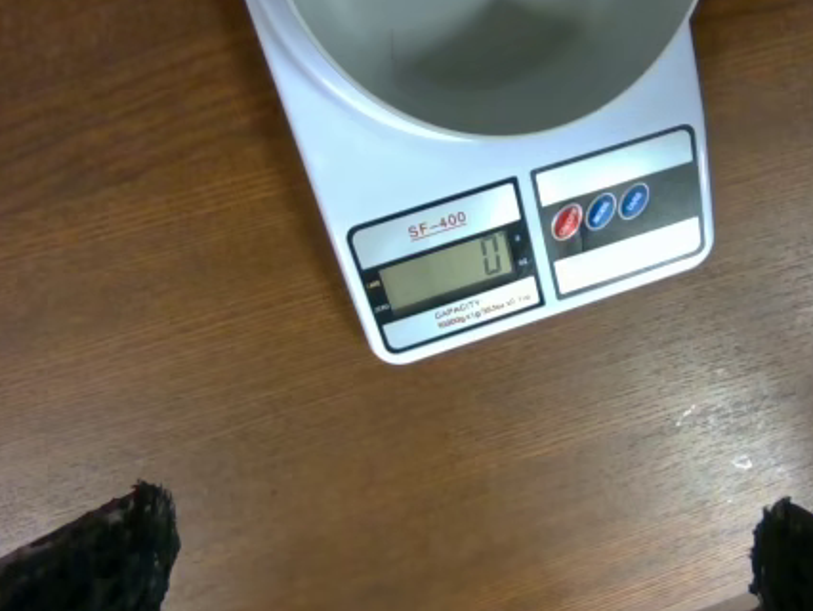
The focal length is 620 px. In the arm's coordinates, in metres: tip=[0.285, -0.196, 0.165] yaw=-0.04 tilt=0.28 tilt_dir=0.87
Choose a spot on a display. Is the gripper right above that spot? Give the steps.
Display: pixel (468, 264)
Spot straight below the gripper: (405, 305)
Error right in the image ≈ 0.024 m
Error up in the image ≈ 0.016 m
Image right, in the arm's axes = (cos(yaw), sin(yaw)) = (cos(-0.04), sin(-0.04)) = (0.999, -0.040)
Image up, in the arm's axes = (-sin(yaw), cos(yaw)) = (0.040, 0.999)
Move = error right × image right + error up × image up = 0.024 × (0.999, -0.040) + 0.016 × (0.040, 0.999) = (0.025, 0.015) m
New position = tip + move = (0.285, -0.196) + (0.025, 0.015) = (0.310, -0.181) m
Distance to move = √(0.025² + 0.015²) = 0.029 m
Lined up (within 0.02 m)? 0.029 ≥ 0.02, so no
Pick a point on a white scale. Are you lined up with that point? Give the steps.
White scale: pixel (489, 84)
Spot straight below the gripper: (405, 305)
Error right in the image ≈ 0.027 m
Error up in the image ≈ 0.080 m
Image right, in the arm's axes = (cos(yaw), sin(yaw)) = (cos(-0.04), sin(-0.04)) = (0.999, -0.040)
Image up, in the arm's axes = (-sin(yaw), cos(yaw)) = (0.040, 0.999)
Move = error right × image right + error up × image up = 0.027 × (0.999, -0.040) + 0.080 × (0.040, 0.999) = (0.030, 0.079) m
New position = tip + move = (0.285, -0.196) + (0.030, 0.079) = (0.315, -0.117) m
Distance to move = √(0.030² + 0.079²) = 0.085 m
Lined up (within 0.02 m)? 0.085 ≥ 0.02, so no
